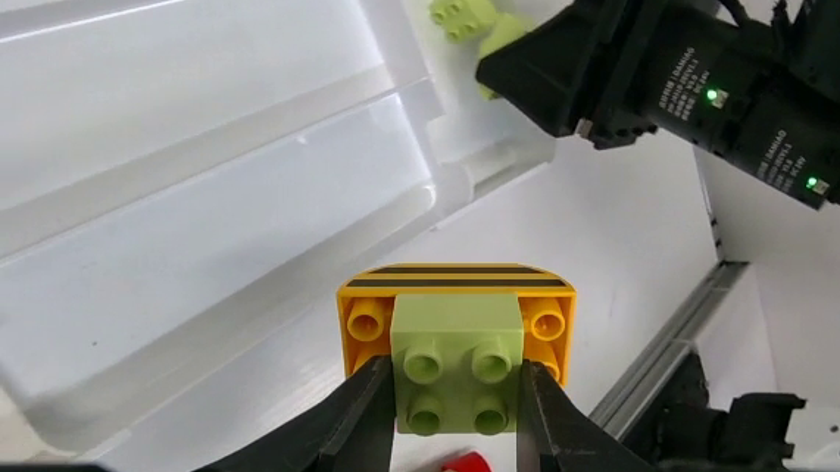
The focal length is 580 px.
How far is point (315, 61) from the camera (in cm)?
33.1
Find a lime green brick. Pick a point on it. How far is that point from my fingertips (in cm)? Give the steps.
Where the fingertips would meet: at (447, 373), depth ~ 14.9 cm
Lime green brick: at (456, 340), depth ~ 13.8 cm
Forward = object depth - fingertip depth = 13.8 - 14.9 = -1.1 cm
Right of the fingertips ~ 0.3 cm
Down from the fingertips ~ -0.9 cm
Total distance = sqrt(forward**2 + right**2 + down**2) = sqrt((-1.1)**2 + 0.3**2 + (-0.9)**2) = 1.5 cm
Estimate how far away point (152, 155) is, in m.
0.274
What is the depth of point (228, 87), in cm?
29.8
